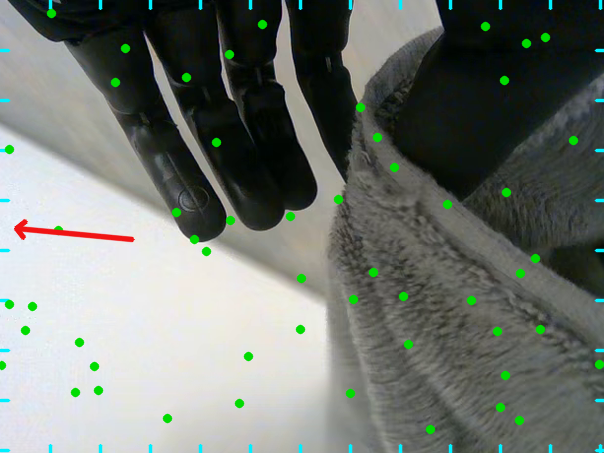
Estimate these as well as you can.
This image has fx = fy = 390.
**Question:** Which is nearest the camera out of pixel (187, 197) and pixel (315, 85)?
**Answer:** pixel (187, 197)

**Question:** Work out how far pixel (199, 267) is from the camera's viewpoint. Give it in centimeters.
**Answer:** 48.1

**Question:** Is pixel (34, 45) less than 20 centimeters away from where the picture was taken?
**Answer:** No.

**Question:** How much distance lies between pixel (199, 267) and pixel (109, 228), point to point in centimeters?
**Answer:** 11.3

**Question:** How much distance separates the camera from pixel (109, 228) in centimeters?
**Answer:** 45.5

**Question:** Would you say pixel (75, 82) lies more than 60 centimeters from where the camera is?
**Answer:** No.

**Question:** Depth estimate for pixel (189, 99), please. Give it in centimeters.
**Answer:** 12.6

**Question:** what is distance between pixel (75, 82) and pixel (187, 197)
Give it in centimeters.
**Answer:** 42.5

